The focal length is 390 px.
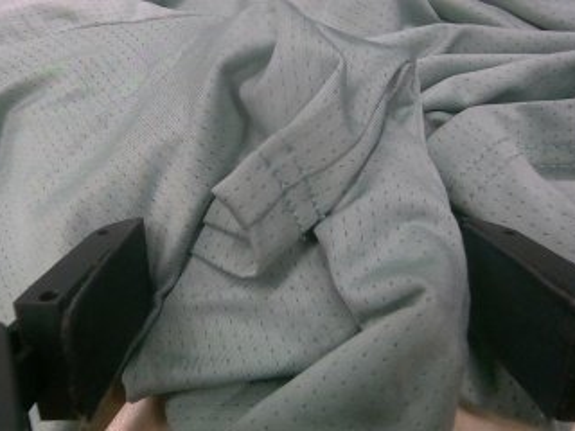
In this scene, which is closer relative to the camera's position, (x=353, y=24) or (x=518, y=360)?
(x=518, y=360)

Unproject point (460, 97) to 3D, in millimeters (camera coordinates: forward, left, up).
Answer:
(117, -51, 34)

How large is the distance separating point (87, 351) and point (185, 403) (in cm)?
2.9

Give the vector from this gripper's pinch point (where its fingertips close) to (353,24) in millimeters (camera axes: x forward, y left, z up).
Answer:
(22, -21, 74)

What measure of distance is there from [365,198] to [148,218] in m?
0.050

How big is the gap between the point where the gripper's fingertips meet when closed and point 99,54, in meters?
0.089

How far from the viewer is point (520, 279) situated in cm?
7.2

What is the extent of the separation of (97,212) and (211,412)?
2.06 inches

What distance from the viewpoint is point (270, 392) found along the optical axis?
83mm

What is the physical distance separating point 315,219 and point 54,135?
87 millimetres

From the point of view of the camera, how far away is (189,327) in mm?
89

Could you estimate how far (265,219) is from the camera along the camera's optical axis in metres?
0.085

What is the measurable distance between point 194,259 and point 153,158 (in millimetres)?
28

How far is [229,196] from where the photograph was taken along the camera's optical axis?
7.7cm

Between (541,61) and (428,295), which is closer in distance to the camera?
(428,295)

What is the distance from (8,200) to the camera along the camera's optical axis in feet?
0.371

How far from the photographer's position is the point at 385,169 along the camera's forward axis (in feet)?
0.306

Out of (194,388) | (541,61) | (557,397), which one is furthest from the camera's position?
(541,61)

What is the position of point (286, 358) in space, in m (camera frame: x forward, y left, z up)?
(0.085, 0.000, -0.031)

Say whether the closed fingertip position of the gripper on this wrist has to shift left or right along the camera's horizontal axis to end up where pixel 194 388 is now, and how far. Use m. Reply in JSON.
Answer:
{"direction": "left", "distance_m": 0.022}

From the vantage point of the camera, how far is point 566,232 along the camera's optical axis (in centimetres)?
8.5

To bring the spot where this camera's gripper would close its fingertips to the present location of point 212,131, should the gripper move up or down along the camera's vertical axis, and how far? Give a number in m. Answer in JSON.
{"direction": "up", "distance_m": 0.028}

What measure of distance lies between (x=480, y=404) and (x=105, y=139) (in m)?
0.111

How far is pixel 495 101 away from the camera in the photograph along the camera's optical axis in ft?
0.389

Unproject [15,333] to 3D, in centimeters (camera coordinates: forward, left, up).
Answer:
(5.9, 4.4, -1.9)

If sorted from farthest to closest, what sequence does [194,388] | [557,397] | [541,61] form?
[541,61] > [194,388] > [557,397]
